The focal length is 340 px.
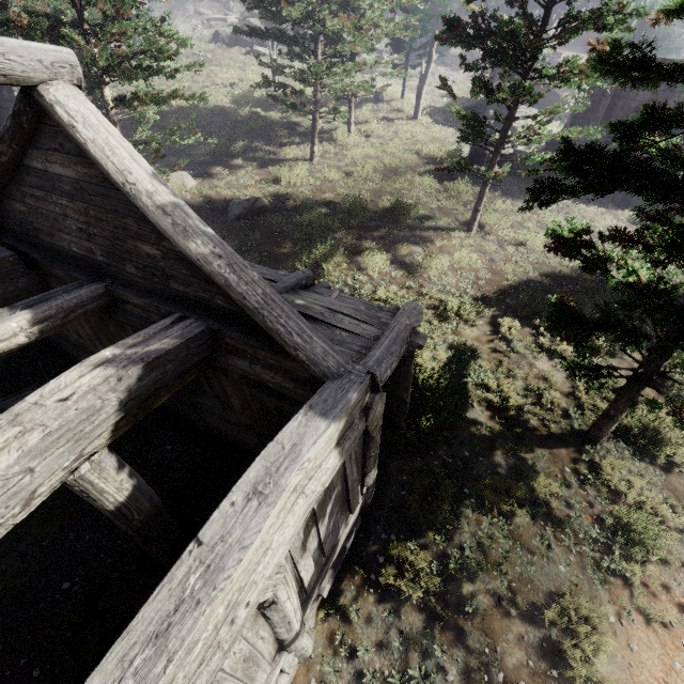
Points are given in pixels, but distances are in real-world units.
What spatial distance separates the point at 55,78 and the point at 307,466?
17.5ft

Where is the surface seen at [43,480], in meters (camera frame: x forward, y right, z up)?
(3.25, -2.84, -1.32)

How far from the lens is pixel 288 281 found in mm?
6090

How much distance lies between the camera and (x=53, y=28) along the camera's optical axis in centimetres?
901

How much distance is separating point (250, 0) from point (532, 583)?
2064 centimetres

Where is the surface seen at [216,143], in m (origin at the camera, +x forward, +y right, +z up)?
(20.59, -7.56, 11.94)

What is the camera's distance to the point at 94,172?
14.4ft

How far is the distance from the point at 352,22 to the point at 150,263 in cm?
1557

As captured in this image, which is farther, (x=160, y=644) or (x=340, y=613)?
(x=340, y=613)

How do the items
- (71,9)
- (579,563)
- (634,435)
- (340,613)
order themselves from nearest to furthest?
(340,613), (579,563), (634,435), (71,9)

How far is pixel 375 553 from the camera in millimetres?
6406

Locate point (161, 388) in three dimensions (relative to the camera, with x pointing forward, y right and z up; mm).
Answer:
(4398, -2316, -598)

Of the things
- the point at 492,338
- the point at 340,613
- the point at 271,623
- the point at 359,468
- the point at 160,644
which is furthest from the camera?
the point at 492,338

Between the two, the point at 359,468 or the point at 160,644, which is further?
the point at 359,468

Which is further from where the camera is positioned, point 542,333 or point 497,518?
point 542,333

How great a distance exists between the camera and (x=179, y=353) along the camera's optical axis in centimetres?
429

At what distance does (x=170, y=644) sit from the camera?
2098mm

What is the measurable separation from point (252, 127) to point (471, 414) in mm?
23050

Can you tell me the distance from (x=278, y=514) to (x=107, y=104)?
1308cm

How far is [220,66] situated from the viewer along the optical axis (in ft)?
110

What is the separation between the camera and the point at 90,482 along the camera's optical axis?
3.92 meters

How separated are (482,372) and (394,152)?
1771cm

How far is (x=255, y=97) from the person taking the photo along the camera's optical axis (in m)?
28.1
